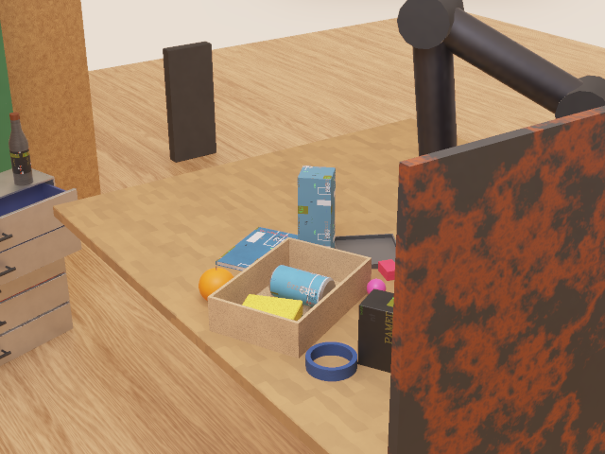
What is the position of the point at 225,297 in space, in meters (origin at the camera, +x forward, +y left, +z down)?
(1.868, 0.150, 0.138)

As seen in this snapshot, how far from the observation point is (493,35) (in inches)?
65.30

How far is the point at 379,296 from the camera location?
5.637ft

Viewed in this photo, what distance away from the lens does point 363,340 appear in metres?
1.717

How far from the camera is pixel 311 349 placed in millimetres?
1747

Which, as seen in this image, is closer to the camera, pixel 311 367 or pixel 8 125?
pixel 311 367

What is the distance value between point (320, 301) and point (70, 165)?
8.746 feet

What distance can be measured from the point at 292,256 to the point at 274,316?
32.5 centimetres

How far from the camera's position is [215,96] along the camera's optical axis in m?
5.806

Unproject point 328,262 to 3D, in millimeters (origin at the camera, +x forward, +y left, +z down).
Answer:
(2019, -55, 75)

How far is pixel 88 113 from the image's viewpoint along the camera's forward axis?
13.710 feet

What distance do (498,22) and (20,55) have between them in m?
4.571

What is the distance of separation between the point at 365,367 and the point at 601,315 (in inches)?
17.27

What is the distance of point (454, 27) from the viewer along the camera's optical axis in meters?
1.653

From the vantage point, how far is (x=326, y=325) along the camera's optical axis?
6.040ft

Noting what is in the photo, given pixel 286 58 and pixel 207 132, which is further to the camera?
pixel 286 58

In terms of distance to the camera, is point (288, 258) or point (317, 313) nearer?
point (317, 313)
